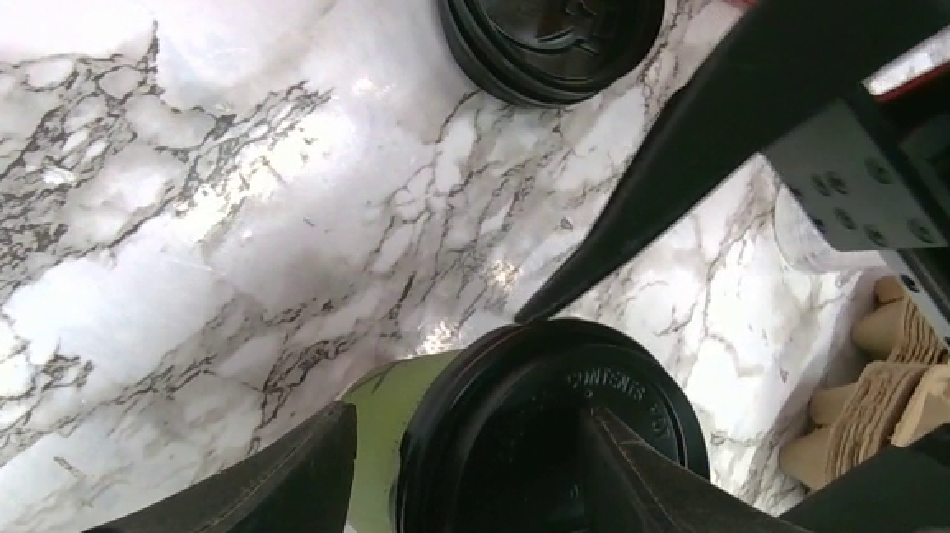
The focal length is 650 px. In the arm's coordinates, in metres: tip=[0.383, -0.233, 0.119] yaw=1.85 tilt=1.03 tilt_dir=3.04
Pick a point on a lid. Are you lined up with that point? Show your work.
Lid: at (550, 15)
Going straight down, the gripper lands at: (464, 418)
Offset right in the image ≈ 0.078 m
Offset up in the image ≈ 0.152 m
Image right, in the arm's axes = (cos(yaw), sin(yaw)) = (cos(1.85), sin(1.85)) = (-0.276, 0.961)
Image up, in the arm's axes = (-sin(yaw), cos(yaw)) = (-0.961, -0.276)
Move = offset right × image right + offset up × image up = 0.078 × (-0.276, 0.961) + 0.152 × (-0.961, -0.276) = (-0.168, 0.033) m
Target = tip + move = (0.383, -0.233) + (-0.168, 0.033) = (0.215, -0.200) m
Length of the move = √((-0.168)² + 0.033²) = 0.171 m
Lined up (within 0.02 m)? 0.171 ≥ 0.02, so no
